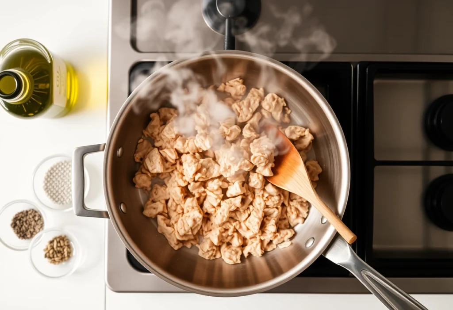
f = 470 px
How far is it from the small glass bowl located at [40, 182] over to the cooked chicken mince located at [222, 177], in cm?
Answer:
22.8
From the glass bowl of white peppercorn located at [55, 182], how far is the wooden spatula located at [301, 181], in cm?
Answer:
30.2
From this vantage point, how far off is the glass bowl of white peppercorn located at [55, 182], in cm?
Answer:
57.8
How far into the scene is the small glass bowl located at [40, 182], counting from the camera, in cm?
Answer:
57.7
How far into the scene is the cooked chicken mince located at [222, 177], counting from the camera, in cm?
Answer:
54.1
How far off is the wooden spatula located at [301, 181] from whoever took this picture, in cm?
Answer:
50.8
